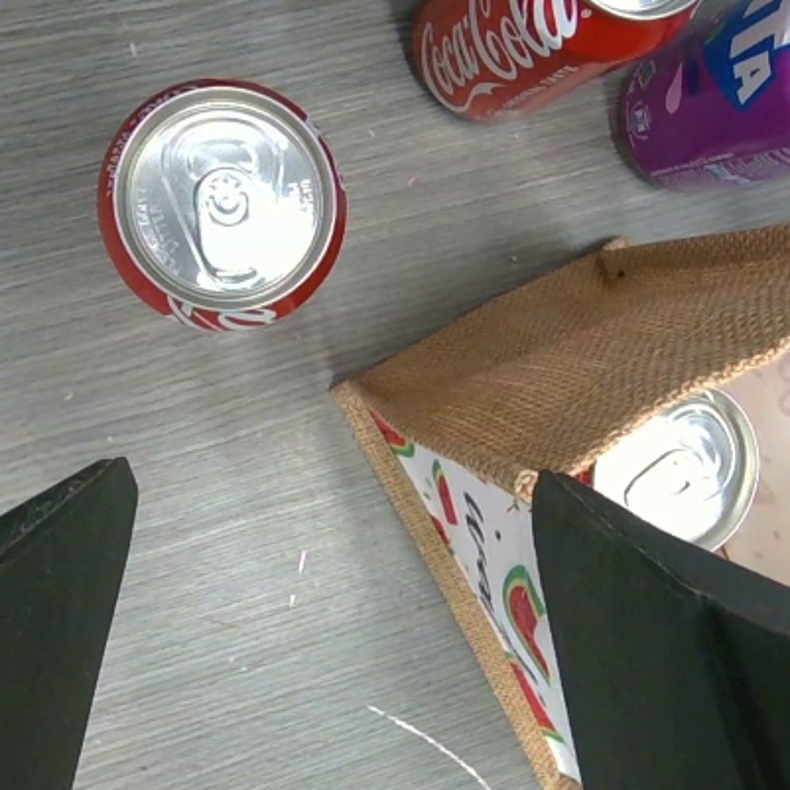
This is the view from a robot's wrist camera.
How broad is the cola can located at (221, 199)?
6.0 centimeters
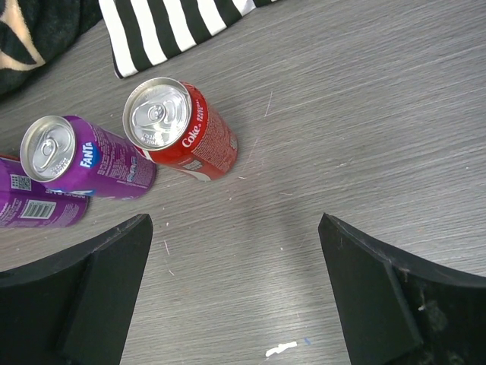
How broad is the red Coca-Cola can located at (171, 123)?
5.9 centimeters
